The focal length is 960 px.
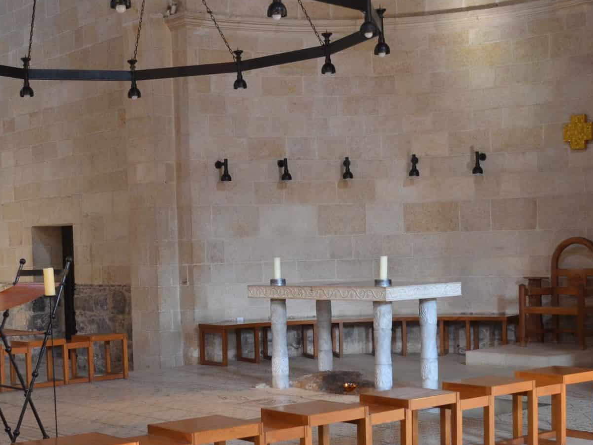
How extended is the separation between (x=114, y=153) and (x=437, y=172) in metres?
3.52

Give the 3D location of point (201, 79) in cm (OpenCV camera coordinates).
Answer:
(-99, -148, 998)

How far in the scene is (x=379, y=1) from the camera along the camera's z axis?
10.4 metres

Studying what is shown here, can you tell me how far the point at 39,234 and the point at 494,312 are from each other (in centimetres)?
559

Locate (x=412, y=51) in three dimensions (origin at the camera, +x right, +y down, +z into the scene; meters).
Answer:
(1.22, -1.81, 10.38)

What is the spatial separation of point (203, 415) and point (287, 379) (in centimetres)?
139

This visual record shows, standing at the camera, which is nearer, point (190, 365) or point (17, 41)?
point (190, 365)

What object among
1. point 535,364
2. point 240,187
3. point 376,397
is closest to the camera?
point 376,397

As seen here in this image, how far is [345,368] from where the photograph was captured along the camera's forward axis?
345 inches

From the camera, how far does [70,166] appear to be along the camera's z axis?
1119 cm

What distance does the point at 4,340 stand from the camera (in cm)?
496

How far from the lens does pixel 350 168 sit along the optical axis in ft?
34.0

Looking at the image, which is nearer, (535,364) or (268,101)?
(535,364)

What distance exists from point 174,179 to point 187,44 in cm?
137

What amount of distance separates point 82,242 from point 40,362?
6539mm

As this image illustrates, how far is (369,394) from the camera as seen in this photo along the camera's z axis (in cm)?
540

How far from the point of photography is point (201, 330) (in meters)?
9.73

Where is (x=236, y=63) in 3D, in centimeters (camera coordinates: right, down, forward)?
(-48, -125, 765)

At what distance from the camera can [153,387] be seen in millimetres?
8118

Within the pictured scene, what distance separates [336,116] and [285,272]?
1768 millimetres

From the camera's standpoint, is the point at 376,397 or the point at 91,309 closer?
the point at 376,397

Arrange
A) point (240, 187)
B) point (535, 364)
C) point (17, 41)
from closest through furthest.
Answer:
point (535, 364), point (240, 187), point (17, 41)

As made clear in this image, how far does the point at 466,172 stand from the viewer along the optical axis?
10211mm
